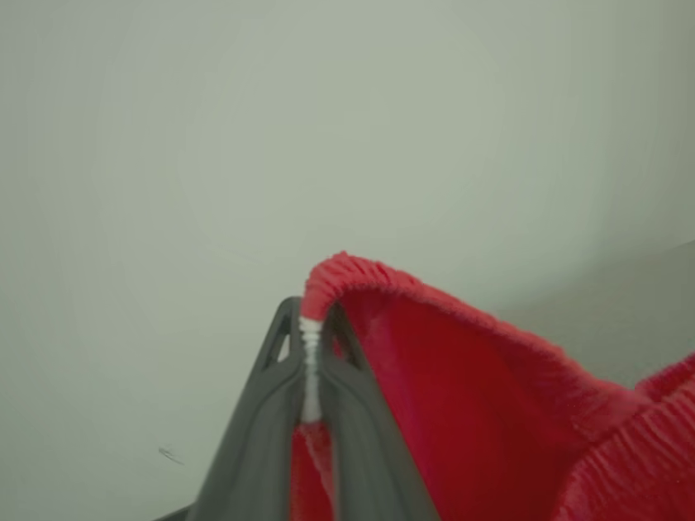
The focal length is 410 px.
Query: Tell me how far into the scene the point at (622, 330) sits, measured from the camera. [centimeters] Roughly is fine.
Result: 59
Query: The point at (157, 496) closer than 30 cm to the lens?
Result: no
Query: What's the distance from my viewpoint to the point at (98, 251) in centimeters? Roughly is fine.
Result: 55
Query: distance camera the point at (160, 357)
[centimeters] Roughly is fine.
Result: 63
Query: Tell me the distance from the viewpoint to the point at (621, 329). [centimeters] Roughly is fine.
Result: 60
